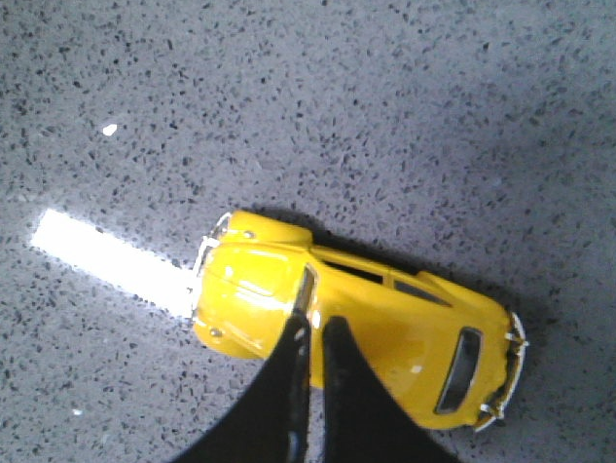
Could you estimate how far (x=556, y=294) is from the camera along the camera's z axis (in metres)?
0.170

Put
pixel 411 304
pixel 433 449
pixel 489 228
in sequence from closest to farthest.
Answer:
pixel 433 449 → pixel 411 304 → pixel 489 228

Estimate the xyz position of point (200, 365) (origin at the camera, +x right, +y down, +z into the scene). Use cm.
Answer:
(-4.0, 5.0, 18.1)

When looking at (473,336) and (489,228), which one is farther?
(489,228)

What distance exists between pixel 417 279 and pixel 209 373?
86mm

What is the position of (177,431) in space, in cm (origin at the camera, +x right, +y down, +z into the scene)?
(-4.9, 7.4, 18.2)

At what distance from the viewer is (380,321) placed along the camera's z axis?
13.8cm

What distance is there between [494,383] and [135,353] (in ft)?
0.420

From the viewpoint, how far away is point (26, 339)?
187 millimetres

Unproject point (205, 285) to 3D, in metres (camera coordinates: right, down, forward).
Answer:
(-0.034, 0.018, 0.159)

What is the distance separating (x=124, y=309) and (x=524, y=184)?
0.510 ft

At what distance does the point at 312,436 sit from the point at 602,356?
0.123 meters

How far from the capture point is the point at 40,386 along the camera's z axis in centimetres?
18.6

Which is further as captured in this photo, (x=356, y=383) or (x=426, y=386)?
(x=426, y=386)

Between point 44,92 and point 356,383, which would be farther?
point 44,92

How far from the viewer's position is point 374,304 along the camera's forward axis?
0.456 feet

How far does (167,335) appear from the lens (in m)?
0.182

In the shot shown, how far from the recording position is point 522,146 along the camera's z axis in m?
0.172

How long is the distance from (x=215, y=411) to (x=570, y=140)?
0.534 feet

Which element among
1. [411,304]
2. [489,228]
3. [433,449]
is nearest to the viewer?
[433,449]

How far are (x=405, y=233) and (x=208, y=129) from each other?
0.084 metres

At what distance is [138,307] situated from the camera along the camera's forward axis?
0.183 m

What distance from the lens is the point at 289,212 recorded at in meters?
0.179
